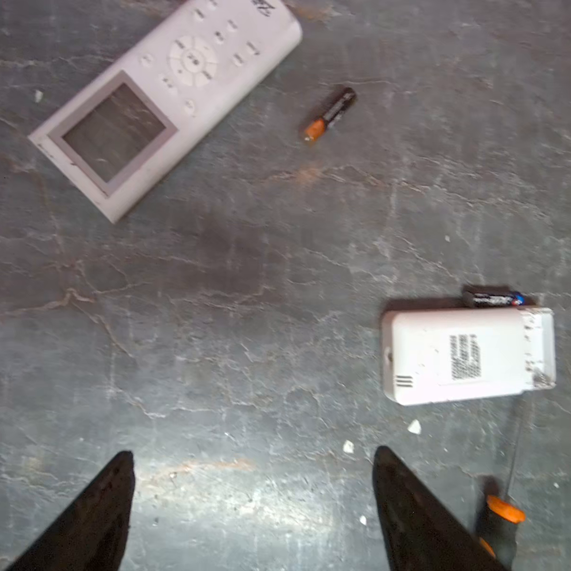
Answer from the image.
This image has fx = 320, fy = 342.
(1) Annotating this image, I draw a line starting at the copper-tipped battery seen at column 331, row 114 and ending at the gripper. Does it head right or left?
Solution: Left
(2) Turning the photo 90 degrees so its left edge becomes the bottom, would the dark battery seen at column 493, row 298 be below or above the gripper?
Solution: Above
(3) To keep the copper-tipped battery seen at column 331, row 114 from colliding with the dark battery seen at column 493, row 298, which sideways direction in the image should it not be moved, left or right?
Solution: Right
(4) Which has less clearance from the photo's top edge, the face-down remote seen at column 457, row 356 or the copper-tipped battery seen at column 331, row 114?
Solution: The copper-tipped battery
